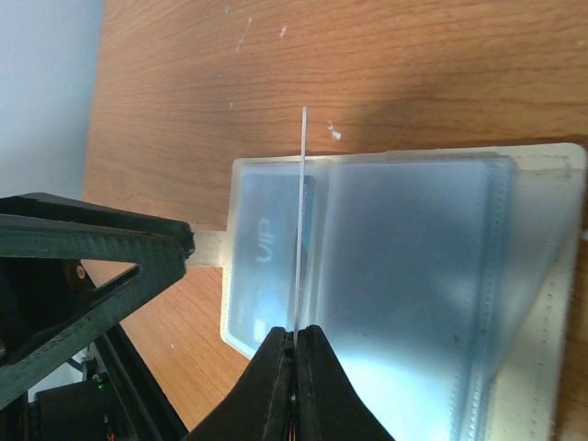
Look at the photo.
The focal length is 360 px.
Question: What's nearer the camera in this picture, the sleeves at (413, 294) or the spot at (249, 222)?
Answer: The sleeves at (413, 294).

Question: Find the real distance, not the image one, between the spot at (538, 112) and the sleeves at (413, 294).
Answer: 6.2cm.

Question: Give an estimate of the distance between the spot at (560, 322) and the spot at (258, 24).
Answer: 19.4cm.

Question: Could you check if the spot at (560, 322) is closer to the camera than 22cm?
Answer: Yes.

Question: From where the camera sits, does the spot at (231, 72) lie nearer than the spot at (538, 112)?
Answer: No.

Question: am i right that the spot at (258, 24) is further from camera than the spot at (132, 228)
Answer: Yes.

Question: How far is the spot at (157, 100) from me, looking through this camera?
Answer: 30.6cm.

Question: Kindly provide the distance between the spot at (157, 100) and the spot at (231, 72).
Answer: 11.8cm.

